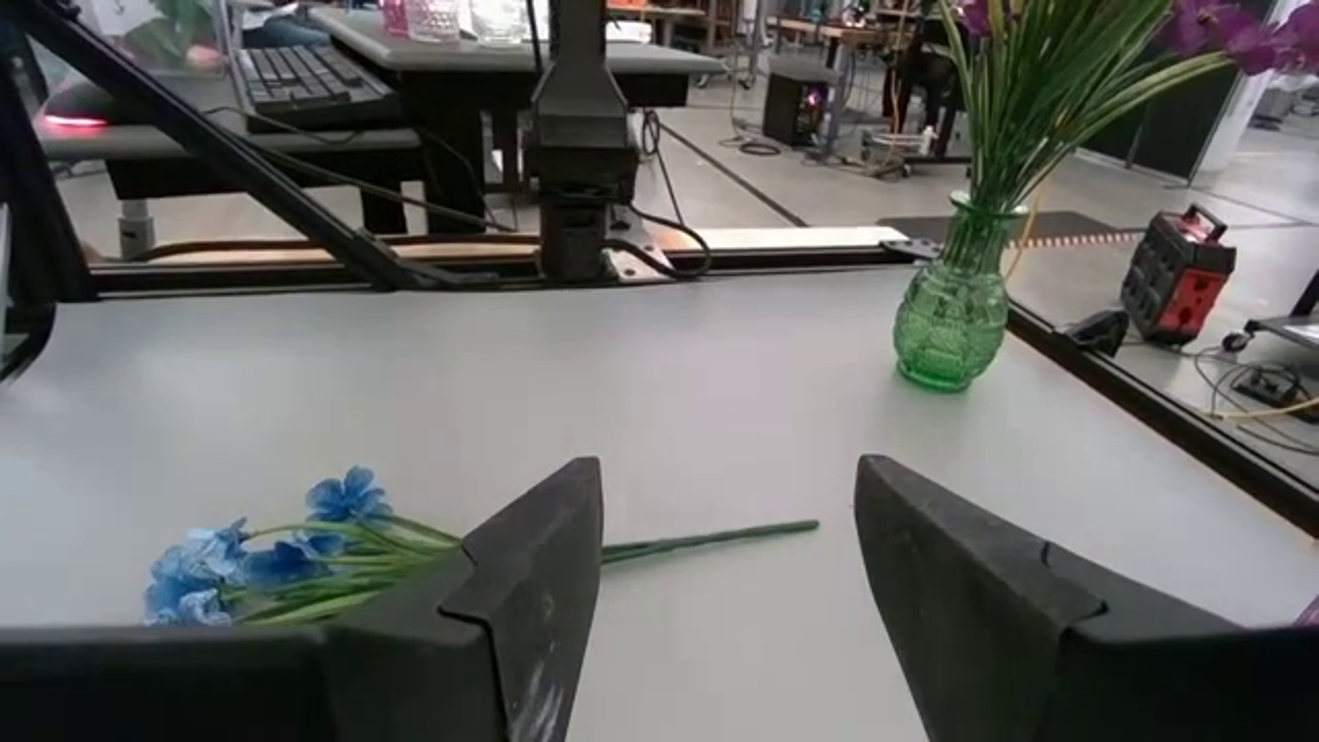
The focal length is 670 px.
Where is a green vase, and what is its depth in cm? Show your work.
Pixel: (951, 326)
Edge pixels: (932, 388), (984, 211)
Size in the image = √((984 - 932)² + (388 - 211)²) = 184 px
Physical size ≈ 12.6 cm
Distance from the camera = focal length × physical size / size in the image = 670 × 12.6 / 184 = 45.9 cm
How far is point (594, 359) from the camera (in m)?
0.473
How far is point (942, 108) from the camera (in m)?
4.405
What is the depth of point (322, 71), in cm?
82.8
